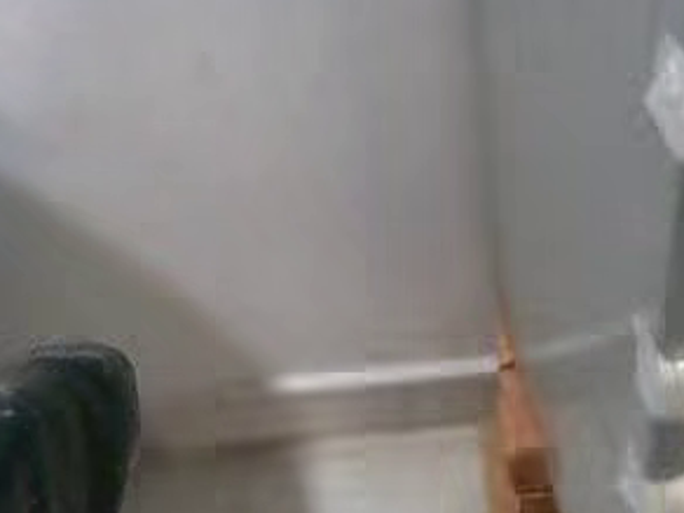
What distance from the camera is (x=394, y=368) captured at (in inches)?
39.05

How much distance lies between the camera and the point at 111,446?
9.3 cm

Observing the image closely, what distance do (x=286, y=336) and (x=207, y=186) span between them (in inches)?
7.25

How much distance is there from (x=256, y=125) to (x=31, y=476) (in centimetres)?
78.2

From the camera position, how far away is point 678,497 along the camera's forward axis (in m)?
0.43

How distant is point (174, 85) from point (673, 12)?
58.4 cm

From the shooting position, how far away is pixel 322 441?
3.408 ft

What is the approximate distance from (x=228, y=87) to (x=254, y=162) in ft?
0.24

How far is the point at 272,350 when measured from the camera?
979mm

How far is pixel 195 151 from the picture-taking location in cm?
85.3

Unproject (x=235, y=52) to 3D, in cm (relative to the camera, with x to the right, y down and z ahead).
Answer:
(-8.7, -16.6, 80.4)

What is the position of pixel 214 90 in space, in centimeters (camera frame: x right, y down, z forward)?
(-10.7, -13.9, 82.3)

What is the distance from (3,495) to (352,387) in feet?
3.07

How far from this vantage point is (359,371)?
3.266 ft

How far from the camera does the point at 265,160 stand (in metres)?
0.86

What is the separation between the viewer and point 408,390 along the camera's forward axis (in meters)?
0.99

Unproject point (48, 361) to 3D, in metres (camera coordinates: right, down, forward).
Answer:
(-0.027, 0.010, 0.089)
